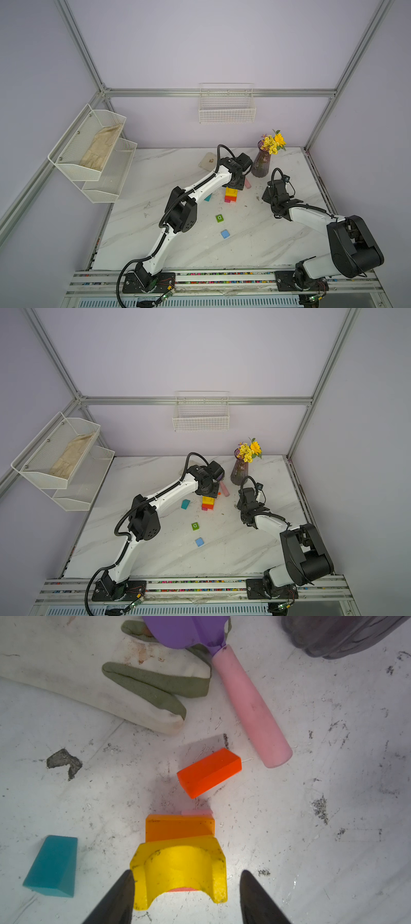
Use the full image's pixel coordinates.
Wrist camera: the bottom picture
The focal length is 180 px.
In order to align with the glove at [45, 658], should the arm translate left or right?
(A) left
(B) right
(A)
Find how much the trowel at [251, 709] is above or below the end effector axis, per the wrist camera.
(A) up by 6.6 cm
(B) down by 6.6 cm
(A)
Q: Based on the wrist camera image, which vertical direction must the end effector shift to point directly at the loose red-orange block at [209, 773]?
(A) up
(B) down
(A)
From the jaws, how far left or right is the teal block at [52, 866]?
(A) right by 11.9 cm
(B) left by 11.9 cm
(B)
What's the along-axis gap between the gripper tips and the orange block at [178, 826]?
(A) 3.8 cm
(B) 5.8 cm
(B)
